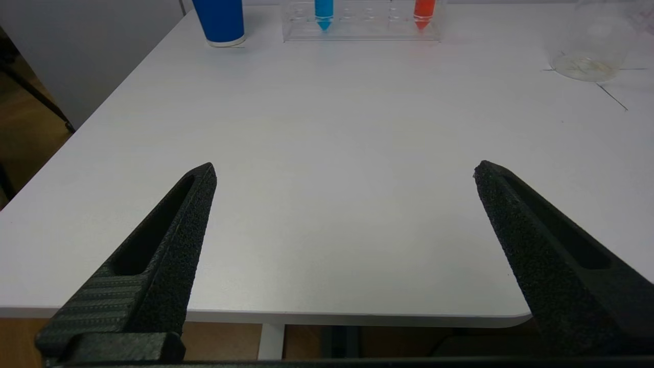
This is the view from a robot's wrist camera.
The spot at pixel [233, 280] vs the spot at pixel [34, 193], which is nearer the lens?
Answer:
spot at pixel [233, 280]
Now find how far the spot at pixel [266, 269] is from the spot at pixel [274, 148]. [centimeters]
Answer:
13.2
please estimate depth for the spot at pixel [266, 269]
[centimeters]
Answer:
22.8
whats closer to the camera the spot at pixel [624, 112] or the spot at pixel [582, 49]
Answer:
spot at pixel [624, 112]
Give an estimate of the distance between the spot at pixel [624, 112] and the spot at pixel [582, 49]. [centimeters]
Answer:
15.2
